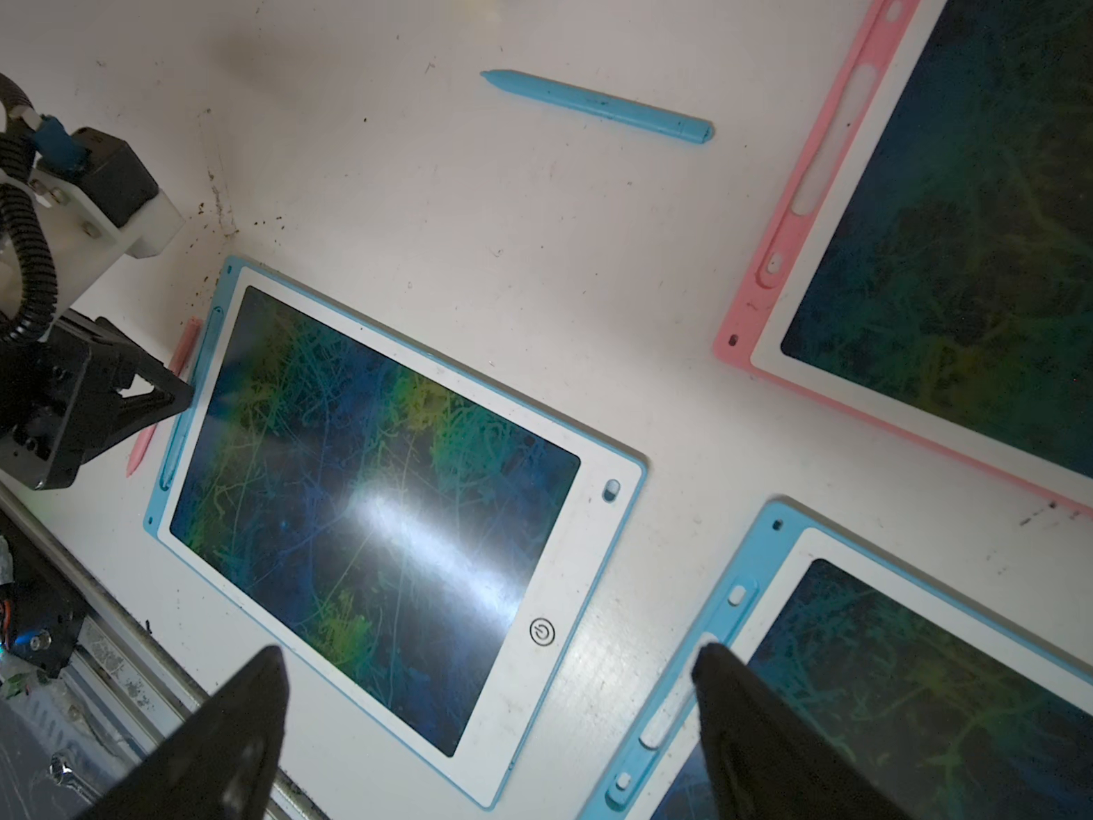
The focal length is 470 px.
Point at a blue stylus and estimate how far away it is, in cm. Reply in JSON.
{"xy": [690, 129], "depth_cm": 21.6}
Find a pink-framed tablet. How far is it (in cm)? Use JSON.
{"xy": [940, 297], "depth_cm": 18.3}
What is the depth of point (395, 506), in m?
0.264
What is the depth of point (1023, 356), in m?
0.175
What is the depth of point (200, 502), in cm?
31.5
